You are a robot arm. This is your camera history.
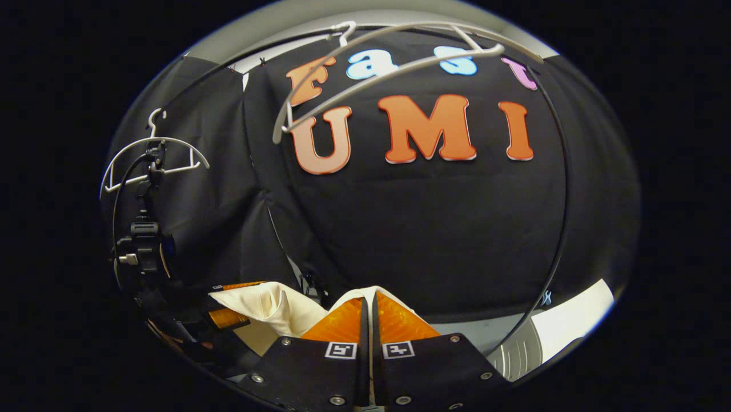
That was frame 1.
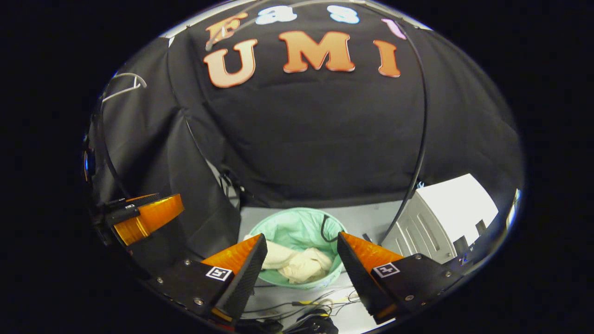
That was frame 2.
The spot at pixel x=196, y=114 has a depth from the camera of 71 cm.
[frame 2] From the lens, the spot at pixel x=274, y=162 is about 93 cm away.
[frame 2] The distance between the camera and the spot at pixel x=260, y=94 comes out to 67 cm.
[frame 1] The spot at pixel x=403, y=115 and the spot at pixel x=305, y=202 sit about 64 cm from each other.
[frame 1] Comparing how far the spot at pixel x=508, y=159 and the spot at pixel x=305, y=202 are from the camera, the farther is the spot at pixel x=305, y=202.
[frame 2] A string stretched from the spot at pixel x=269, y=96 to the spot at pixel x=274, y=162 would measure 46 cm.
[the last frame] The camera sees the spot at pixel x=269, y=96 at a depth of 67 cm.
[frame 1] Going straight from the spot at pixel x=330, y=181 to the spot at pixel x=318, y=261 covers 53 cm.
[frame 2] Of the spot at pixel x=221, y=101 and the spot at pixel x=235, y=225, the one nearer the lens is the spot at pixel x=221, y=101.
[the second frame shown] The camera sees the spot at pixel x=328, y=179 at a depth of 101 cm.
